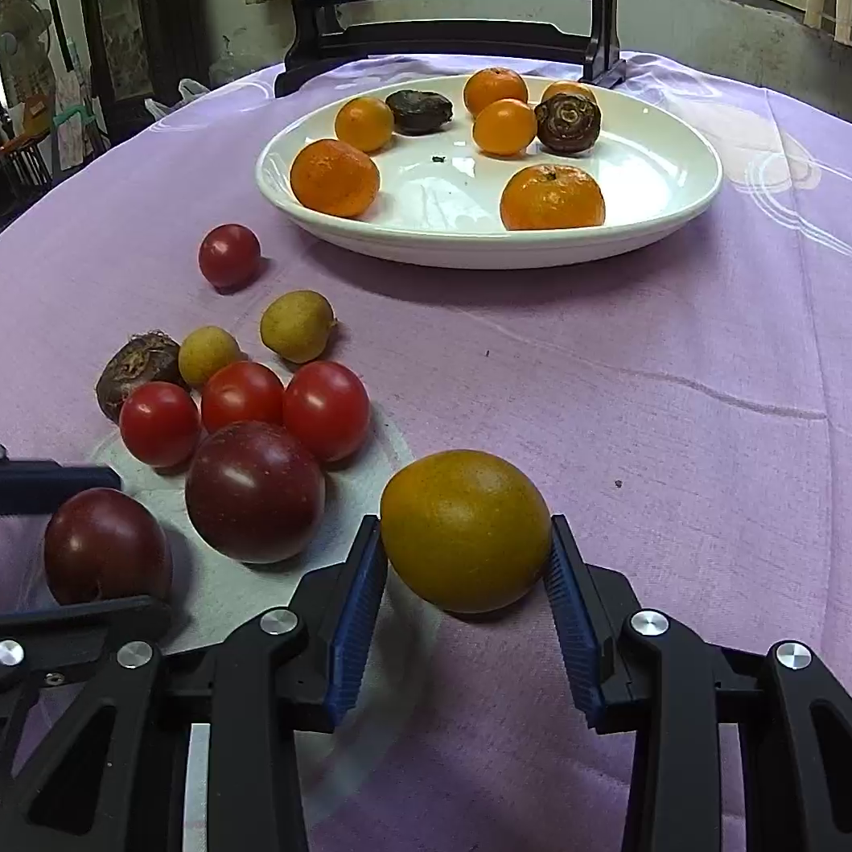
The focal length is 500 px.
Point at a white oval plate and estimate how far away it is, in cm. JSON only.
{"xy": [434, 213], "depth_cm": 23.2}
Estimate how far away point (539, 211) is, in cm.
18.0
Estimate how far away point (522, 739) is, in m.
0.10
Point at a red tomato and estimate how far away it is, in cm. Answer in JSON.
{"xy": [327, 402], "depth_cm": 13.9}
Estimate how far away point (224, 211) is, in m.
0.26
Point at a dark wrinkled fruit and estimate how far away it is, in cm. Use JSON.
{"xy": [568, 122], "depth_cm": 25.9}
